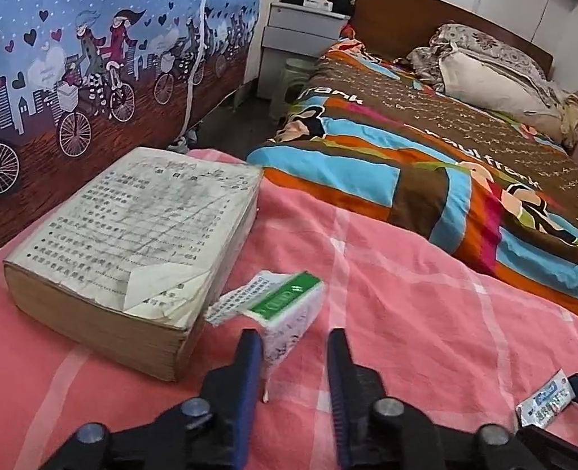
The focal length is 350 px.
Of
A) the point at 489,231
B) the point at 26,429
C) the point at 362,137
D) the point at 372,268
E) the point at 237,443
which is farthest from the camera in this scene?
the point at 362,137

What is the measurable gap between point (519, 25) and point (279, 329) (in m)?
2.686

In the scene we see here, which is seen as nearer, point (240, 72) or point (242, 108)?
point (240, 72)

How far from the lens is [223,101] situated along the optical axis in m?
1.493

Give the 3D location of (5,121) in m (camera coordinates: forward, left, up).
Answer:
(0.383, 0.437, 0.184)

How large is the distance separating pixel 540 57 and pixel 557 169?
51.90 inches

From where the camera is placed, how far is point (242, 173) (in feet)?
0.649

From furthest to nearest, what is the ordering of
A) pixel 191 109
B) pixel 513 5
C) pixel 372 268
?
pixel 513 5 > pixel 191 109 > pixel 372 268

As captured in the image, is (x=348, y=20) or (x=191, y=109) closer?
(x=191, y=109)

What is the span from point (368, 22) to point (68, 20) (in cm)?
193.7

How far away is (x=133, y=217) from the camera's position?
0.487 feet

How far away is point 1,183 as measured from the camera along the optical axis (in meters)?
0.417

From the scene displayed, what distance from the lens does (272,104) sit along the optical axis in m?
1.767

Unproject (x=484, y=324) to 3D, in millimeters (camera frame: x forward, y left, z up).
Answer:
(181, -118, -52)

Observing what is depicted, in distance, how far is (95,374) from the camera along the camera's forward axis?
0.371ft

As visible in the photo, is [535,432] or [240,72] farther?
[240,72]

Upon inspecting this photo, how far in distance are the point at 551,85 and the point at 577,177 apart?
0.992m

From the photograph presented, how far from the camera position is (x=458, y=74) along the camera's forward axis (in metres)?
1.482

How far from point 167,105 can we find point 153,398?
92.3 cm

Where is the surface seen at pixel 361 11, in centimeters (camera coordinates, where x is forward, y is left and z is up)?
(183.7, -45.2, 142.5)

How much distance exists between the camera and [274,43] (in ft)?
5.708

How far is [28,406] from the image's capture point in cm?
9.3

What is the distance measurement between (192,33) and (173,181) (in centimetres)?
86.7
